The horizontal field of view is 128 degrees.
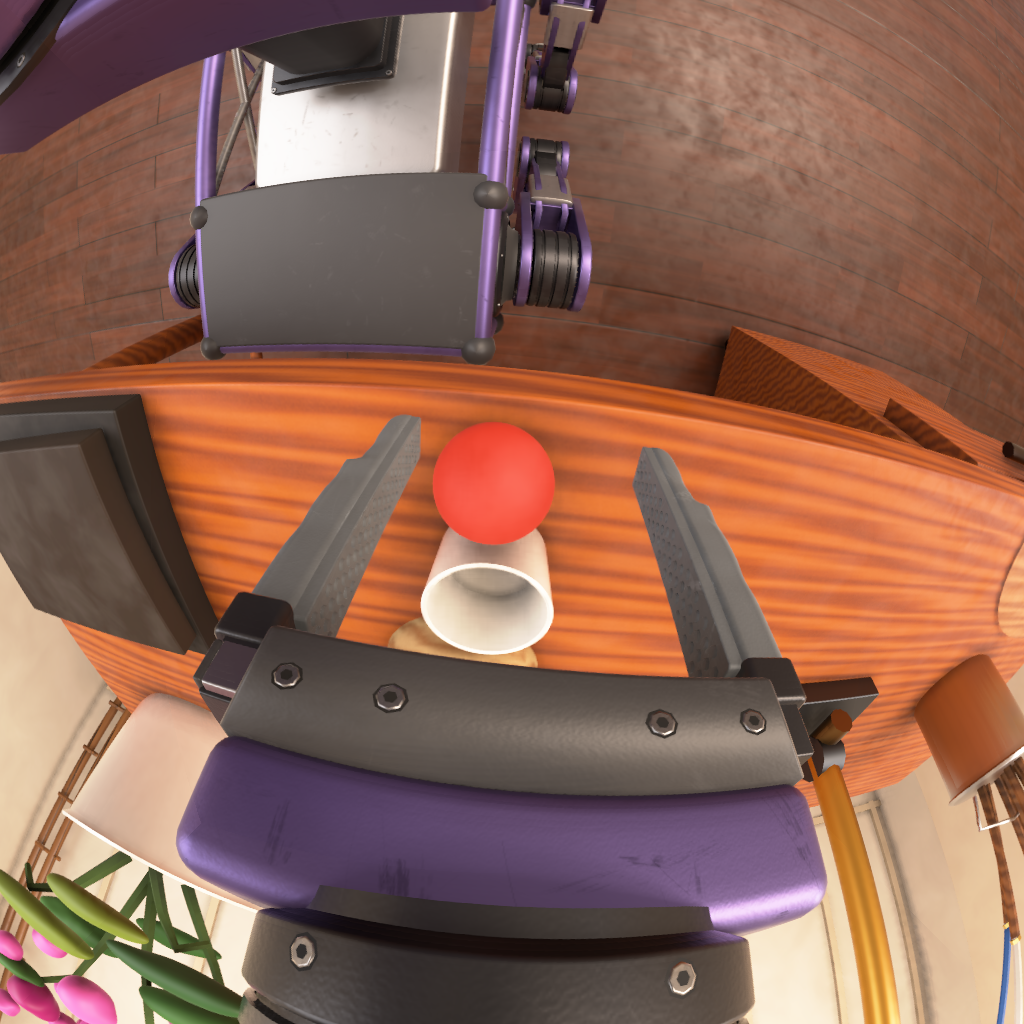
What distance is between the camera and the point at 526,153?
491mm

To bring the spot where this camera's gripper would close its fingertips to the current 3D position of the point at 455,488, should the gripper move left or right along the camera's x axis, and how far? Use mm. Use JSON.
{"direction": "left", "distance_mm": 30}

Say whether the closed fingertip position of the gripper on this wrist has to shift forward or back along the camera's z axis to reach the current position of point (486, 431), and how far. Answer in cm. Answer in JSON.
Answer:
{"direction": "forward", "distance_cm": 2.4}

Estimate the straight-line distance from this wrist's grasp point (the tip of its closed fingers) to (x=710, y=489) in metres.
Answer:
0.136

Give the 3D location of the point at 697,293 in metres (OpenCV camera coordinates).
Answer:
(0.394, -0.464, 0.848)

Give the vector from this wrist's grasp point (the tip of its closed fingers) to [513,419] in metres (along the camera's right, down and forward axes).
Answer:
(-0.006, -0.025, 0.065)

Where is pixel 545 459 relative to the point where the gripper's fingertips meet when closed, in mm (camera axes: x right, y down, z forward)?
(8, 0, 31)

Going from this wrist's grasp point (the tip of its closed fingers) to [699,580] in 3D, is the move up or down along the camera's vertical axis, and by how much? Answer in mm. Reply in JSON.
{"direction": "down", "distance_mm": 38}

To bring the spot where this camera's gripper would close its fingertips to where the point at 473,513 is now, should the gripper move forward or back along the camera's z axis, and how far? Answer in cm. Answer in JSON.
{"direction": "forward", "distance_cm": 2.0}

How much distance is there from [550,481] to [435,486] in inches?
1.96

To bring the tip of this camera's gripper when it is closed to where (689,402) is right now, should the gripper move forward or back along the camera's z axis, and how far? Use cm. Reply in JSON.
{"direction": "forward", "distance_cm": 8.1}

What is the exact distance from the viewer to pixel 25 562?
0.256 metres

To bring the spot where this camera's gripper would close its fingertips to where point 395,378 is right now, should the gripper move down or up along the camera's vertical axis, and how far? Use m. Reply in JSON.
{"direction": "up", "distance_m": 0.049}

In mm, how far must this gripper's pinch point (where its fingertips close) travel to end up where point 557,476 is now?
85

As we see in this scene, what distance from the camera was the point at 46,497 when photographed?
211 millimetres

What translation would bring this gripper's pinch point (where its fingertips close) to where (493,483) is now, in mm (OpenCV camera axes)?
(-14, 11, 15)

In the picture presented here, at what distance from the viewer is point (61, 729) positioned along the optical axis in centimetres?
126.7

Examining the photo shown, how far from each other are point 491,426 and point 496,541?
5.0 cm

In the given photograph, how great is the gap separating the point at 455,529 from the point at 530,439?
0.051 metres

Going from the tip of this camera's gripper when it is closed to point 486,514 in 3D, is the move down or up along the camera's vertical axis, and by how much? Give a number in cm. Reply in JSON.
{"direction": "down", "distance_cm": 2.3}
